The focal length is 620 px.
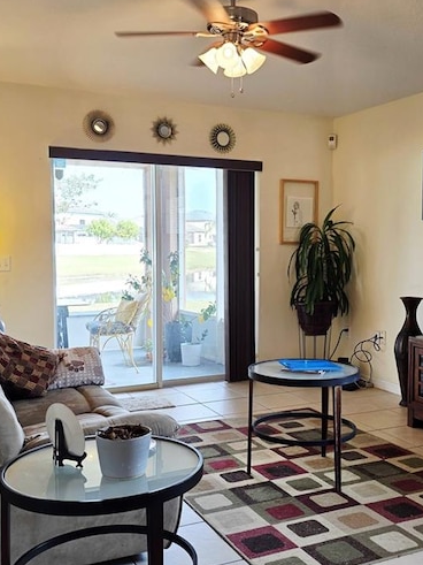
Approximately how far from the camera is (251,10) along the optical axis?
285 cm

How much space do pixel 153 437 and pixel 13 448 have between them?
49 centimetres

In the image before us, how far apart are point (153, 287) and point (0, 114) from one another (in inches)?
74.8

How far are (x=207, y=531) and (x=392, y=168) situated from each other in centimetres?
365

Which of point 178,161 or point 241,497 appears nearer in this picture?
point 241,497

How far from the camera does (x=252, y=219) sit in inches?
234

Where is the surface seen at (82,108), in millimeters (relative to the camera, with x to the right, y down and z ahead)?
(-1047, -1418, 5144)

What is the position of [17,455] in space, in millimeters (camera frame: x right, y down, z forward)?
(-676, 607, 2226)

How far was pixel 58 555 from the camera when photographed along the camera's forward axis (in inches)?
92.7

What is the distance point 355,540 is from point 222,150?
383cm

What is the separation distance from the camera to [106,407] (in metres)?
3.23

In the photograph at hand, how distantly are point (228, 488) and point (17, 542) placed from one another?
124cm

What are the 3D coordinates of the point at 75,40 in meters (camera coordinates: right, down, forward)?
(-0.83, -1.48, 3.86)

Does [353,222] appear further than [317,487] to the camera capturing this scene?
Yes

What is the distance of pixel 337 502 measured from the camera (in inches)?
120

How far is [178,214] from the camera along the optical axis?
5.81 meters

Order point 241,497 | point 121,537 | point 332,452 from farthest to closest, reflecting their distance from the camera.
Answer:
point 332,452, point 241,497, point 121,537

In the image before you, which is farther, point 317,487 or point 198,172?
point 198,172

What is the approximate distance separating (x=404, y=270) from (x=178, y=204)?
7.05 feet

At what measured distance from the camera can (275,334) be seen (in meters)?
6.00

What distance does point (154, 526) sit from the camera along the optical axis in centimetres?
172

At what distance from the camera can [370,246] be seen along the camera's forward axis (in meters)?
5.62

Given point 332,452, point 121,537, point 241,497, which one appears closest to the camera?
point 121,537
